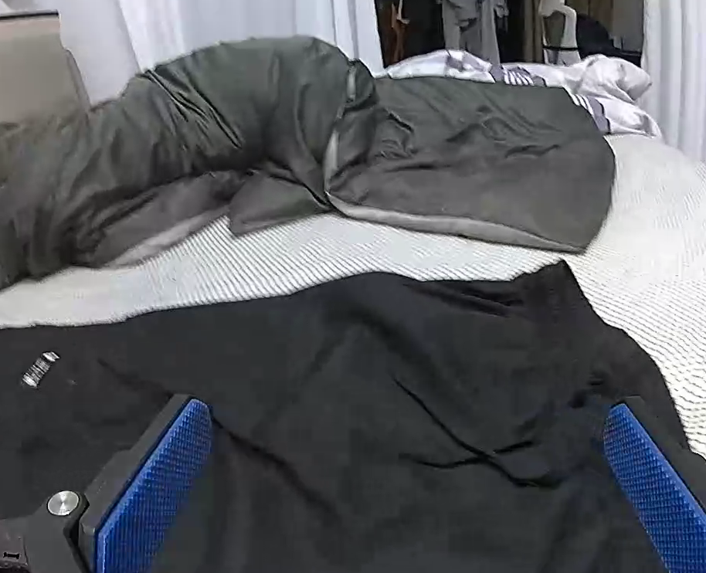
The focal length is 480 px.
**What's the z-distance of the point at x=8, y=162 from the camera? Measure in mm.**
roughly 740 mm

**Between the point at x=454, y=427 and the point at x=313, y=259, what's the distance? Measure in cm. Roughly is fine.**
roughly 42 cm

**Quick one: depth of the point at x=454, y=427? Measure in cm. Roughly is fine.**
roughly 35 cm

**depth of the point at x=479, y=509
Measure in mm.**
roughly 279 mm

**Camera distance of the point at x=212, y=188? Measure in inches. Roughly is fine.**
roughly 37 in

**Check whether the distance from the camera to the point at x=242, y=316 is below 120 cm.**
yes

